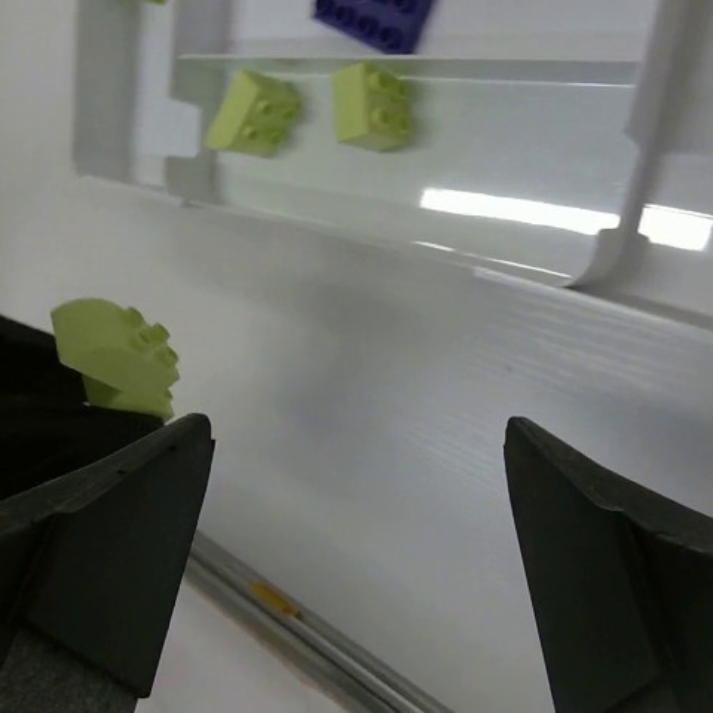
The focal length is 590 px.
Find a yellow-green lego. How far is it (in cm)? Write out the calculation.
Location: (257, 115)
Endpoints: (239, 152), (274, 79)
Apparent size = sqrt((274 - 239)^2 + (152 - 79)^2) = 81 px
Real size: about 4.3 cm
Depth = focal length * real size / apparent size = 590 * 4.3 / 81 = 31.3 cm
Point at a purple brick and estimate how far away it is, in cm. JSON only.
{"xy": [389, 25], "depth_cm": 26.6}
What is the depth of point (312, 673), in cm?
37.4
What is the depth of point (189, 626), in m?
0.46
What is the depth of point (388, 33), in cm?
27.1
